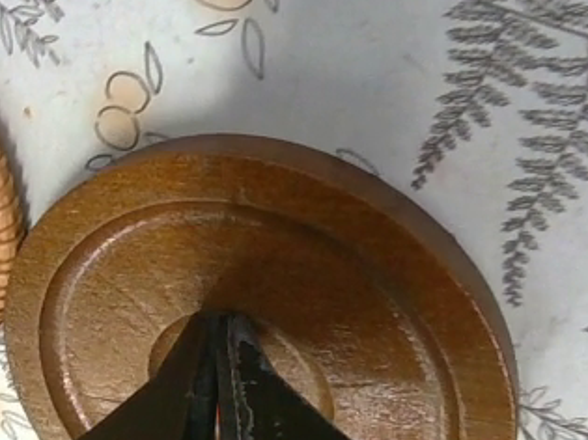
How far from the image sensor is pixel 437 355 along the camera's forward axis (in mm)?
134

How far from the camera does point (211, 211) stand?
13.4cm

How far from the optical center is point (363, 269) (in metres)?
0.131

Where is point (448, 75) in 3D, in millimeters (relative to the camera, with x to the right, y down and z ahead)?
(25, -24, 123)

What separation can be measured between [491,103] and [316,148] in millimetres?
31

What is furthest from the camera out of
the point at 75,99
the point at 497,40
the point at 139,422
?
the point at 75,99

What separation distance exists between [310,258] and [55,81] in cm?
6.2

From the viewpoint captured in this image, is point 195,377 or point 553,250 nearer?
point 195,377

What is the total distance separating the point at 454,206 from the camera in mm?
132

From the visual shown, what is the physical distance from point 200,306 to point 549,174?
2.70 inches

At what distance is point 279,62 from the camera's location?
0.129 m

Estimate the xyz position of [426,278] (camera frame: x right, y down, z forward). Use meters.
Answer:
(0.022, 0.010, 0.128)

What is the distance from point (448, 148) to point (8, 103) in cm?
8.8

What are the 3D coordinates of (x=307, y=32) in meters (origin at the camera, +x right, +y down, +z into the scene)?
(0.002, -0.032, 0.126)

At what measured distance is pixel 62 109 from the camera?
14.4 centimetres

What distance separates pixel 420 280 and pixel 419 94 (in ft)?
0.104

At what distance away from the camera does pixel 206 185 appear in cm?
13.1

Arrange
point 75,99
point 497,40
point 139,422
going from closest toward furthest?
point 139,422, point 497,40, point 75,99

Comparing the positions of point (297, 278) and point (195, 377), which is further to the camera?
point (297, 278)

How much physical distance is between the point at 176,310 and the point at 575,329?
0.075 meters

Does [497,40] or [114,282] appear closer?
[497,40]

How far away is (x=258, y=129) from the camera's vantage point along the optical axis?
5.31 inches

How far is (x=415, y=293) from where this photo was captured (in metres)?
0.130
